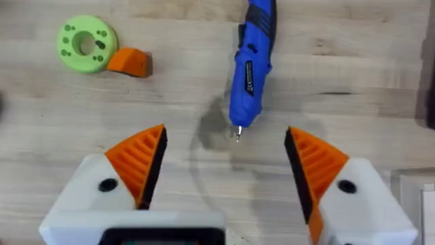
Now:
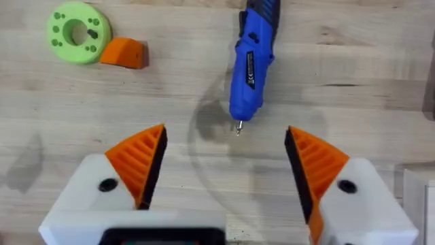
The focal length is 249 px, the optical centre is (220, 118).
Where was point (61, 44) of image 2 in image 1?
[70, 54]
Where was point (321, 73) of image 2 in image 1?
[316, 82]
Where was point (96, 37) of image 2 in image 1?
[103, 47]
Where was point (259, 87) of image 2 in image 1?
[257, 94]
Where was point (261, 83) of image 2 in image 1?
[259, 90]
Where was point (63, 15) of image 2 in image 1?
[73, 28]
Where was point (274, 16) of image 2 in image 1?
[271, 29]
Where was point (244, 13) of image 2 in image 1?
[243, 26]
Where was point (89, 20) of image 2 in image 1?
[97, 32]
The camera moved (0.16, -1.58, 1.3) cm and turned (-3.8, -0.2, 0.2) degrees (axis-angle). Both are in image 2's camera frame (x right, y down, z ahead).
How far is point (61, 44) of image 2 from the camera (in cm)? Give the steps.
Same point in image 1: (70, 54)
Lens distortion: small
Without the rotation = (70, 54) rotated by (3.8, 0.2, -0.2) degrees = (68, 37)
Disparity in x = 68 − 61 = 7 px, too small to triangulate
Estimated depth ≈ 36.5 cm
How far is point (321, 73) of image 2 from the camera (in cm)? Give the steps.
Same point in image 1: (316, 82)
Lens distortion: small
Without the rotation = (316, 82) rotated by (3.8, 0.2, -0.2) degrees = (318, 65)
Disparity in y = 65 − 73 = -8 px, too small to triangulate
Estimated depth ≈ 37.3 cm
